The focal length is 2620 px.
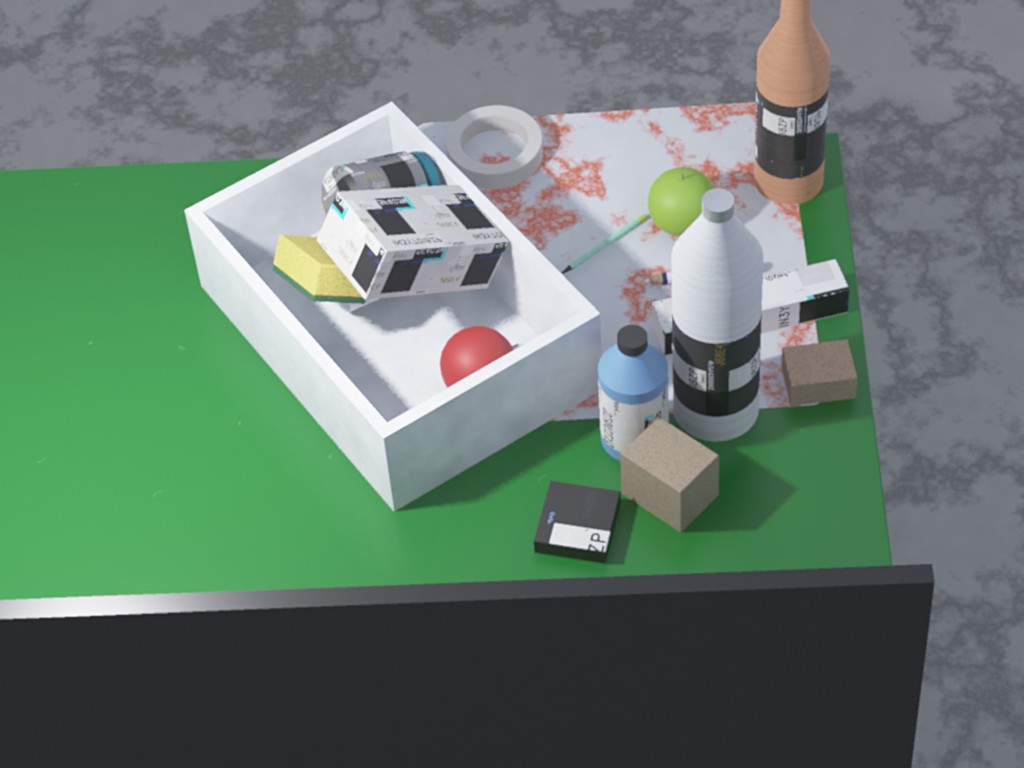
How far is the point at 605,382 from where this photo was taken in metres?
2.572

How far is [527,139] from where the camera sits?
9.603 ft

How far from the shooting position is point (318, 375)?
2.617 metres

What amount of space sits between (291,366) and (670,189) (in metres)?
0.452

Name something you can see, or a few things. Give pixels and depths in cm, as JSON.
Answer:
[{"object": "bottle", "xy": [631, 389], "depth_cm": 256.1}, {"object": "box", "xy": [818, 372], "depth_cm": 266.7}]

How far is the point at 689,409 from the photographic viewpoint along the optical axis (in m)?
2.636

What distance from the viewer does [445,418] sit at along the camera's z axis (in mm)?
2575

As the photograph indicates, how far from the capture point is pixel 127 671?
2406 mm

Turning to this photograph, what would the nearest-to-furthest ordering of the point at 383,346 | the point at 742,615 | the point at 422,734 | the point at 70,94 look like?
1. the point at 742,615
2. the point at 422,734
3. the point at 383,346
4. the point at 70,94

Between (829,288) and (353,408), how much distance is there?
52.8 cm

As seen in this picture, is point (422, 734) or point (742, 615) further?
point (422, 734)

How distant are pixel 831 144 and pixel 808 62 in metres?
0.222

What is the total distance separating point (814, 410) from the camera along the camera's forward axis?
2679 millimetres

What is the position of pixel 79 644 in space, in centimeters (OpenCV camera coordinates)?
(-39.2, 23.6, 237.0)

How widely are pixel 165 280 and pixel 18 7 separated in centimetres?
143.8

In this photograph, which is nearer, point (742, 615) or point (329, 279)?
point (742, 615)

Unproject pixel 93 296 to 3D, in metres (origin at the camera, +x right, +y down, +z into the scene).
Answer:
(-0.453, -0.095, 2.831)

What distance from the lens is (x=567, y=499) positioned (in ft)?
8.527
